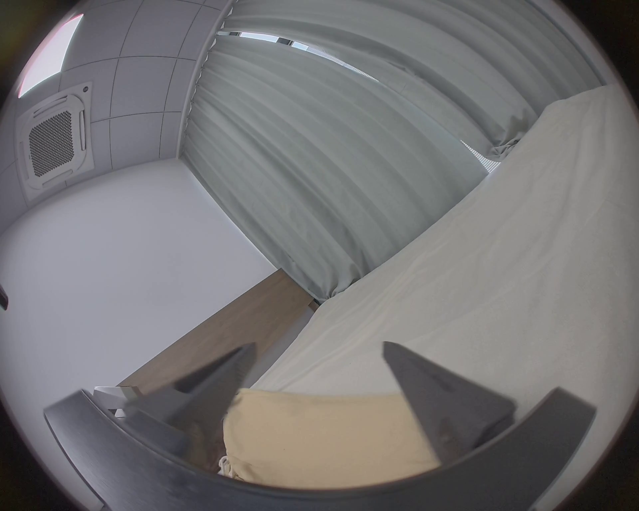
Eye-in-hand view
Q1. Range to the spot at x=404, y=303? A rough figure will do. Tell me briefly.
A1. Roughly 43 cm from the viewpoint.

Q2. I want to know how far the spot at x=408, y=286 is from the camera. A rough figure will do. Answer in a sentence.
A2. It's 49 cm away.

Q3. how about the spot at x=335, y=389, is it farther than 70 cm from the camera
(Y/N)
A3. N

